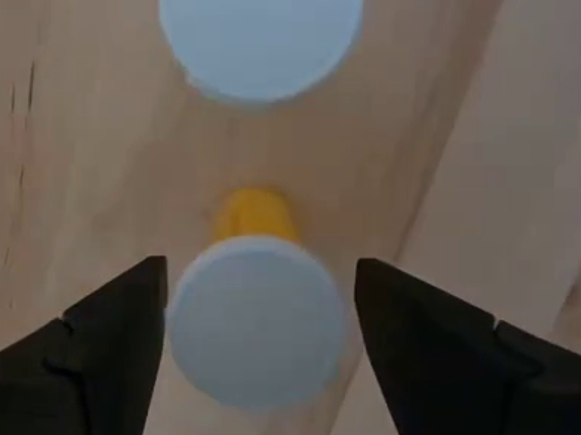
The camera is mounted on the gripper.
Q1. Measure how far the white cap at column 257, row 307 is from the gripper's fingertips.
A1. 3.4 cm

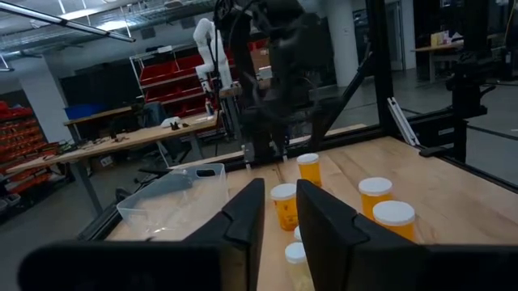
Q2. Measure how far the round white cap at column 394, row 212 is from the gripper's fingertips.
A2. 25.4 cm

